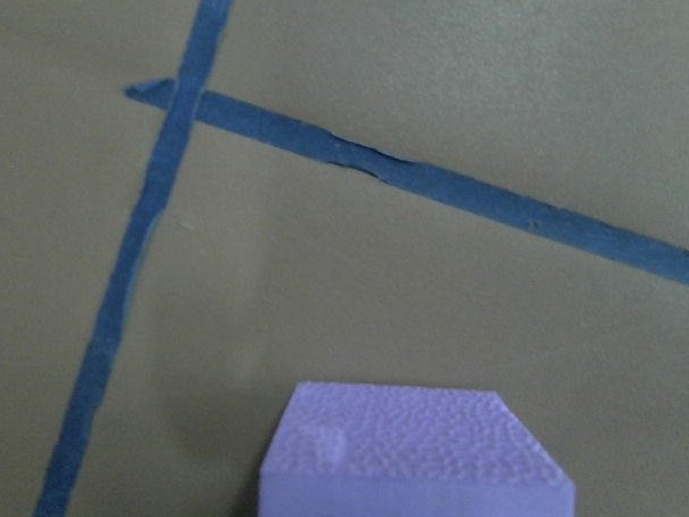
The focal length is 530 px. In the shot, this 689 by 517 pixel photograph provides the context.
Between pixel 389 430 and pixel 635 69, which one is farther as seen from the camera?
pixel 635 69

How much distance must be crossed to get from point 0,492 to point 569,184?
20.5cm

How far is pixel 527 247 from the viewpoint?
163 millimetres

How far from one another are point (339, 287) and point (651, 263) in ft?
0.317

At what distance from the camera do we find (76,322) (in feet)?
0.551

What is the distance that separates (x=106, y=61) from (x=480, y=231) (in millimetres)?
129

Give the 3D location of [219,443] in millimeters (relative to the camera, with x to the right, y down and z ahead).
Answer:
(-39, 58, 168)

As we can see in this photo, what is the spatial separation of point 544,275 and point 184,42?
133 mm

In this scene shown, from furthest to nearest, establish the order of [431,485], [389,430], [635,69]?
[635,69] → [389,430] → [431,485]

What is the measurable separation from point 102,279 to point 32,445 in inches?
2.30

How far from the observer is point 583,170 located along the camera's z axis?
0.530ft

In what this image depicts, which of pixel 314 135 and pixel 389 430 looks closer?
pixel 389 430

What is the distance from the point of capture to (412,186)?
16.3cm

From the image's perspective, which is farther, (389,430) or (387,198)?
(387,198)

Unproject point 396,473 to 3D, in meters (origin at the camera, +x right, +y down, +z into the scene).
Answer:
(0.010, 0.041, 0.102)

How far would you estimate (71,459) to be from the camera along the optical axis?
17.0cm

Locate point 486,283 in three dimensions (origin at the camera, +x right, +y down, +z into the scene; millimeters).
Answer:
(44, 8, 163)

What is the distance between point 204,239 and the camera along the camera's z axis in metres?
0.166

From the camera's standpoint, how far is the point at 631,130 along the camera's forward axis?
16.1 cm

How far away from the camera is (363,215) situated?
0.164 meters

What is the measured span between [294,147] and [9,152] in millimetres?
91

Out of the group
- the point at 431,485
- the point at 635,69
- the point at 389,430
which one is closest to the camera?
the point at 431,485

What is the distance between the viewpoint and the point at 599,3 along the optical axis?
160 millimetres
